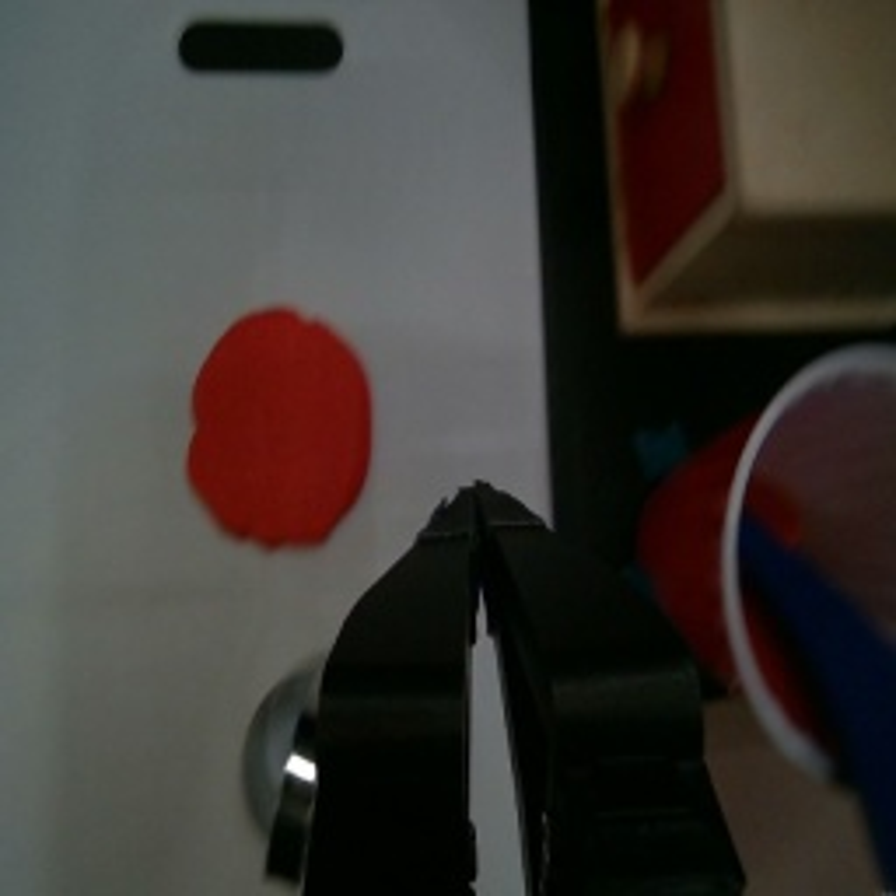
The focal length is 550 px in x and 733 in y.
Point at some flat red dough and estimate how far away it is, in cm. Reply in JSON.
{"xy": [281, 428], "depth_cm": 24.7}
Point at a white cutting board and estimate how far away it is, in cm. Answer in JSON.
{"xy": [141, 211], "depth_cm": 25.8}
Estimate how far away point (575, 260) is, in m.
0.273
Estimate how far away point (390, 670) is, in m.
0.073
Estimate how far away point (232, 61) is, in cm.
26.8
